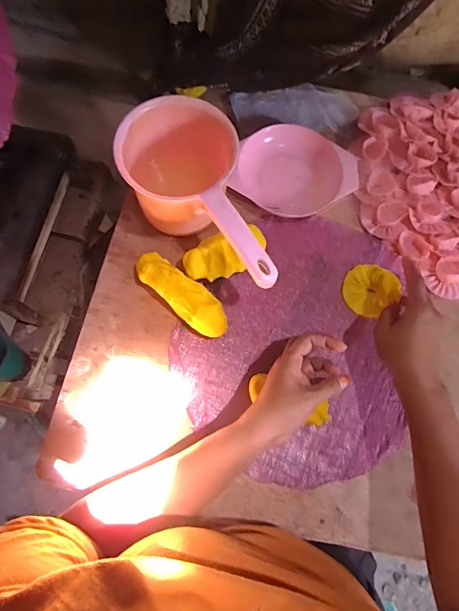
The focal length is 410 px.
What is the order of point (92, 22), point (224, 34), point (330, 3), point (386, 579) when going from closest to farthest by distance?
point (330, 3), point (224, 34), point (92, 22), point (386, 579)

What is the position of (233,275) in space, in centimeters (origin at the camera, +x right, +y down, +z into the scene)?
(0.5, -4.0, 55.8)

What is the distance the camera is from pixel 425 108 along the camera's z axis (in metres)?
0.64

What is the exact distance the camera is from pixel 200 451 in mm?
425

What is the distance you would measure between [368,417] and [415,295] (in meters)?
0.17

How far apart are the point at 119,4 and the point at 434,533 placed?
0.94 metres

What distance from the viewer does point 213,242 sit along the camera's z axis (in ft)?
1.78

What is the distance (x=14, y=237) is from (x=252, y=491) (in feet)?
1.68

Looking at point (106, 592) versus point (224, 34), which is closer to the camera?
point (106, 592)

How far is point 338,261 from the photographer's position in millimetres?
580

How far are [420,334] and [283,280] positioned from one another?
188 mm

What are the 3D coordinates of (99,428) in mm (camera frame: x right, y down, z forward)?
(-158, 150, 501)

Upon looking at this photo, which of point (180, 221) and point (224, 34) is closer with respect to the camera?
point (180, 221)

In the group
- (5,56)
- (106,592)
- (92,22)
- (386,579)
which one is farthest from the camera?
(386,579)

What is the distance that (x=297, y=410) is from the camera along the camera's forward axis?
427 mm

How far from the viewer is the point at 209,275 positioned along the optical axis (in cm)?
53.3

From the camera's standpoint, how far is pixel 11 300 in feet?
2.15

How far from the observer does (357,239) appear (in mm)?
587

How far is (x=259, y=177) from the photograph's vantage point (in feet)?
1.93

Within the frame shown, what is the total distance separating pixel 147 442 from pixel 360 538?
0.27m

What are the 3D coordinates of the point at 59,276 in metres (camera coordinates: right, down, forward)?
(-0.328, -0.056, 0.795)

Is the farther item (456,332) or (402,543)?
(456,332)

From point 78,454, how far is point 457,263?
55.3cm
